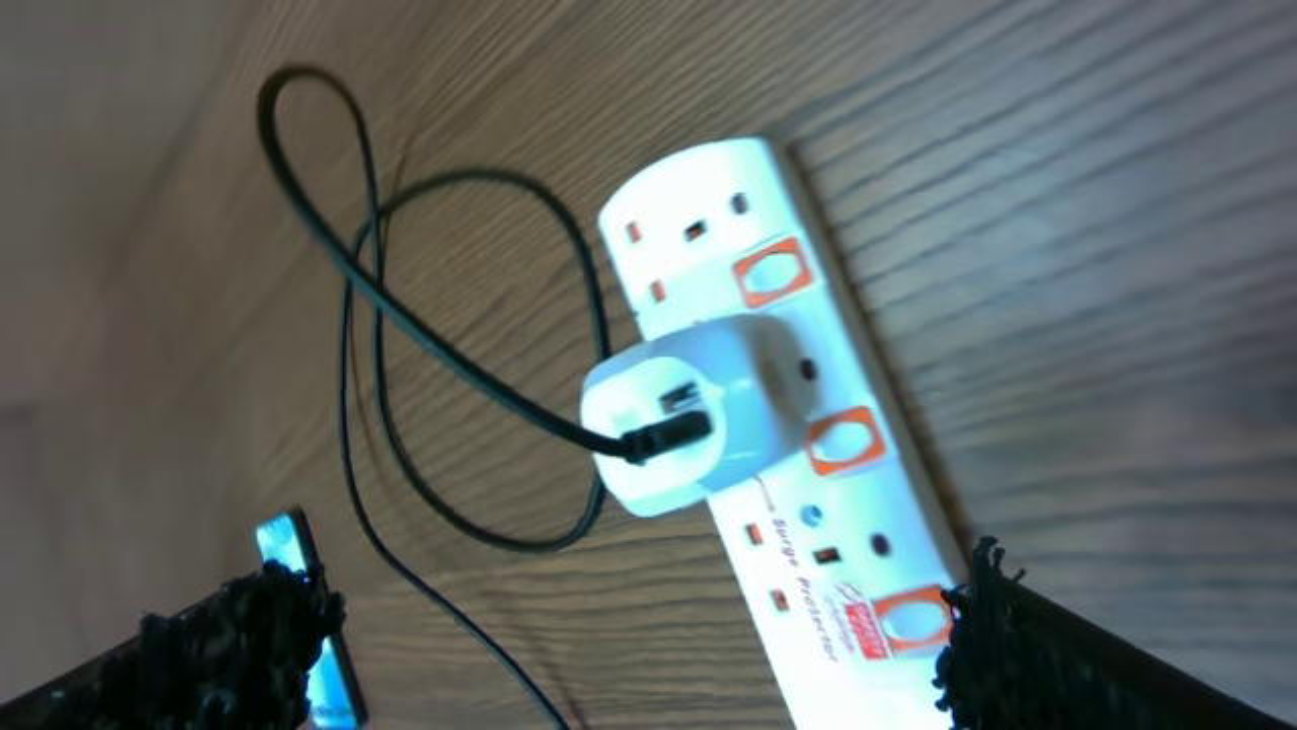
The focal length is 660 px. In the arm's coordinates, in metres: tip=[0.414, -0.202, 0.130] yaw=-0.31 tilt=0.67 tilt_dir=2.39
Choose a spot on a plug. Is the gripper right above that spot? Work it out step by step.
Plug: pixel (714, 372)
Spot straight below the gripper: (881, 431)
Offset right in the image ≈ -0.035 m
Offset up in the image ≈ 0.018 m
Image right, in the arm's axes = (cos(yaw), sin(yaw)) = (cos(-0.31), sin(-0.31)) = (0.952, -0.305)
Image up, in the arm's axes = (-sin(yaw), cos(yaw)) = (0.305, 0.952)
Move = offset right · image right + offset up · image up = -0.035 · (0.952, -0.305) + 0.018 · (0.305, 0.952) = (-0.028, 0.028) m
New position = tip + move = (0.414, -0.202) + (-0.028, 0.028) = (0.386, -0.174) m
Distance to move = √((-0.028)² + 0.028²) = 0.040 m
Lined up (within 0.02 m)? 0.040 ≥ 0.02, so no
